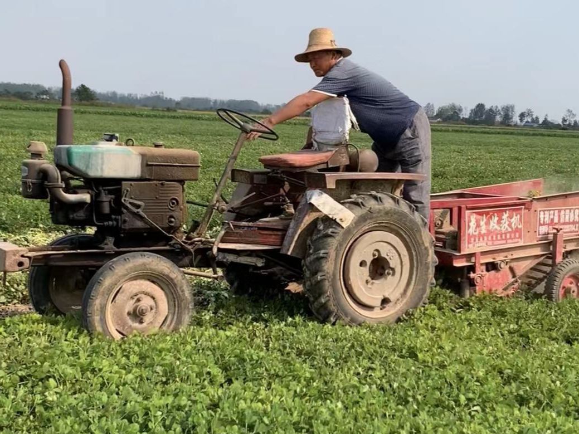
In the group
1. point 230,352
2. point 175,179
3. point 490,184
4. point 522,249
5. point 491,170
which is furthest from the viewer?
point 491,170

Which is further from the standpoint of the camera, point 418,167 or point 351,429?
point 418,167

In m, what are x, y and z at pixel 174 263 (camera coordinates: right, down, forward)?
(-0.83, 0.34, 5.33)

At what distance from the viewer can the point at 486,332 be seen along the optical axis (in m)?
5.44

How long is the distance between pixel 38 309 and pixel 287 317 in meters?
1.90

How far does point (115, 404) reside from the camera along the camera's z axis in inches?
150

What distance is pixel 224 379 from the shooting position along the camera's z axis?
4374 mm

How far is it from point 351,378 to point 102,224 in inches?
87.0

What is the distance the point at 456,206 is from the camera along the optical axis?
21.3 feet

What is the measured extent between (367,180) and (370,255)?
2.14ft

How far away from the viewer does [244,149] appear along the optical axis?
27.6 meters

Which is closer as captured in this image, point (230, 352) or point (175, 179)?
point (230, 352)

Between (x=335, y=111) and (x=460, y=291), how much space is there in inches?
82.1

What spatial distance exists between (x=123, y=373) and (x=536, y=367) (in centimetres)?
255

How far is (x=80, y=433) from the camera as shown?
3508 mm

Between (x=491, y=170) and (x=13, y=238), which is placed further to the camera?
(x=491, y=170)

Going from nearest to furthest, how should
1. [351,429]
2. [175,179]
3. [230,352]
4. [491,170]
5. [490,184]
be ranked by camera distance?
[351,429] < [230,352] < [175,179] < [490,184] < [491,170]

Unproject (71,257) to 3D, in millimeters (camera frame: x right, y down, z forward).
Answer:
(-1574, 294, 5357)

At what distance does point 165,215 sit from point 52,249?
2.76ft

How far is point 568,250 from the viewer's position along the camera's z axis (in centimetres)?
745

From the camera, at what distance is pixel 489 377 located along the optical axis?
4394mm

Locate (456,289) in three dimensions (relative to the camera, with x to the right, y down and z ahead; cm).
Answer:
(158, 68, 678)

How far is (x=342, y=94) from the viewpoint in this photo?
591cm
